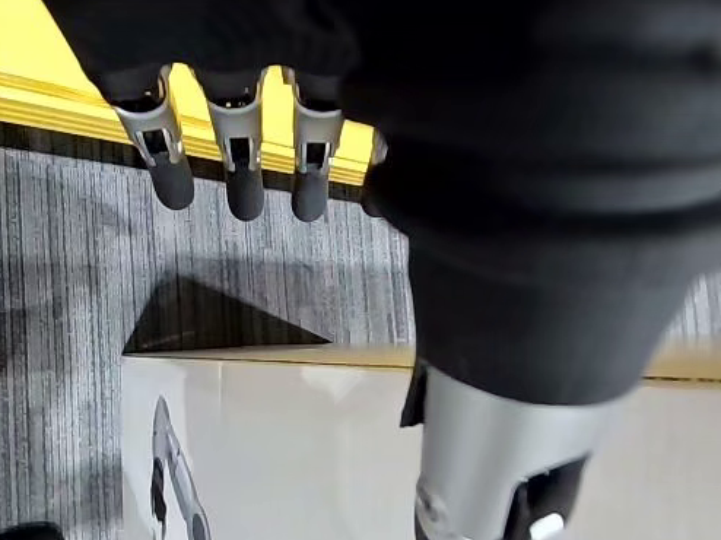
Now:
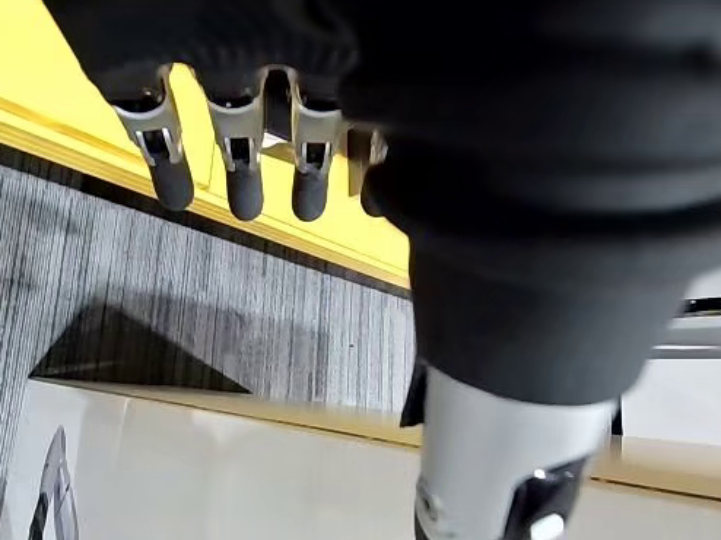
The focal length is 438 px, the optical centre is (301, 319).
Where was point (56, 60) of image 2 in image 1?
hidden
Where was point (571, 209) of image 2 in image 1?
on the gripper
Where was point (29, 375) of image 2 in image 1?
[123, 353]
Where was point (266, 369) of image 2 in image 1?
[343, 317]
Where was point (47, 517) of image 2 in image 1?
[164, 480]
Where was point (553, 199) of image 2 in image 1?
on the gripper
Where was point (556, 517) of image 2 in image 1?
on the gripper
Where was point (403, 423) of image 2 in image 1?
on the gripper
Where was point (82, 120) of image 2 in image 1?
hidden
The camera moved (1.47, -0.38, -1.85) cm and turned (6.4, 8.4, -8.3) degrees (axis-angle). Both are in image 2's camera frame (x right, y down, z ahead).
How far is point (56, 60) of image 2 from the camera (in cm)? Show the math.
In image 1: hidden, so can't triangulate
Depth ≈ 38.9 cm
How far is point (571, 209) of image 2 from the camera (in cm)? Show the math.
In image 1: it moves with the camera, so can't triangulate
Depth ≈ 4.4 cm
